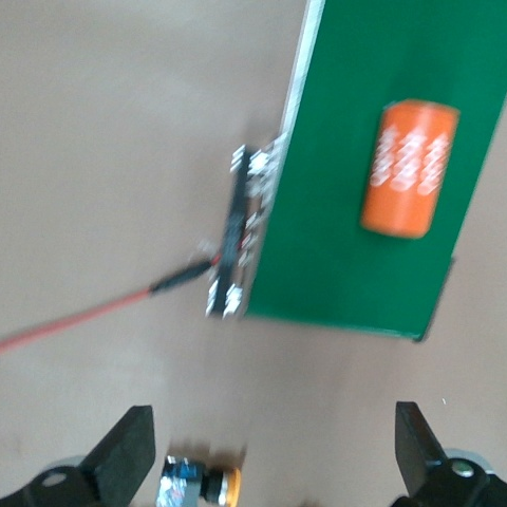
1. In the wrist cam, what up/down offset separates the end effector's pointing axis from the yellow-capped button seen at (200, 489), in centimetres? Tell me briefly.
Around 18.5 cm down, I think.
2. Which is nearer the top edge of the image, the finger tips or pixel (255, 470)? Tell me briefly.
The finger tips are nearer the top of the image than pixel (255, 470).
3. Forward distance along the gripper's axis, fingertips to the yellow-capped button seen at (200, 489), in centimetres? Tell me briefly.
That'd be 21.9 cm.
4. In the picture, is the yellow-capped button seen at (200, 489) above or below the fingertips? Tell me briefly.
In the picture, the yellow-capped button seen at (200, 489) is below the fingertips.
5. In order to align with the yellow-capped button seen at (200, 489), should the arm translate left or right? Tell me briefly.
I'd say left.
